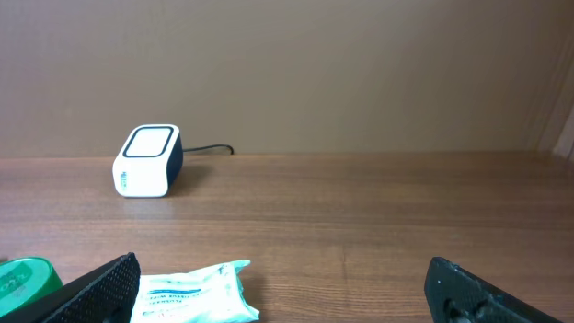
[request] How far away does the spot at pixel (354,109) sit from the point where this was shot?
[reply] 595 mm, roughly.
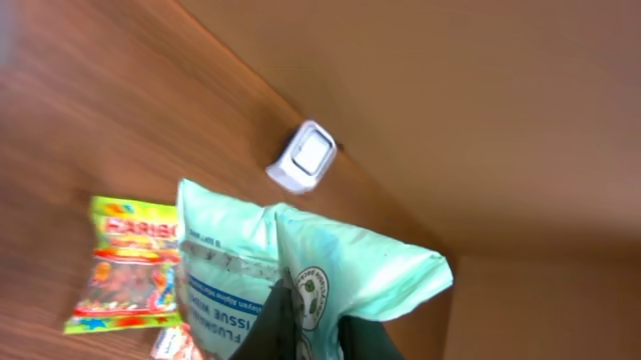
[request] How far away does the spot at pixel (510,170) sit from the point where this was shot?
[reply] 660 mm, roughly.
